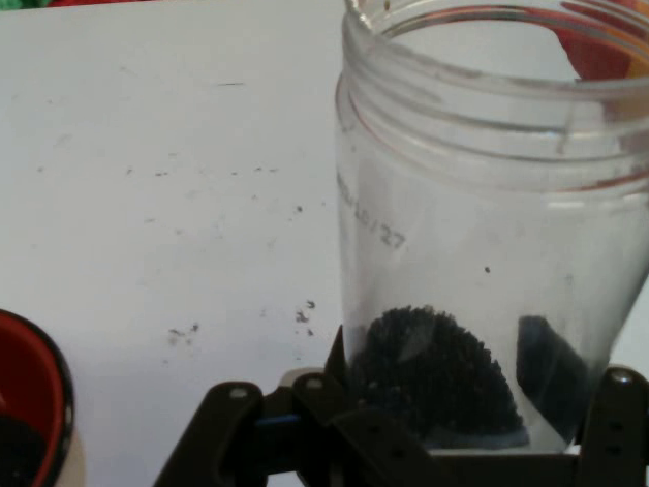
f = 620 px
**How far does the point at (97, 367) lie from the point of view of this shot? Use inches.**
Looks like 13.8 in.

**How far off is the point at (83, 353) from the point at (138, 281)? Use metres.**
Around 0.056 m, point to point.

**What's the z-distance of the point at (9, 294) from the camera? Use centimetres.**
39.3 cm or so.

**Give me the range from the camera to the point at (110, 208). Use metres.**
Roughly 0.442 m from the viewpoint.

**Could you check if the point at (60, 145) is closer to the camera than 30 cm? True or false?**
false

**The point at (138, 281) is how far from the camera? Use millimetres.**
That's 393 mm.

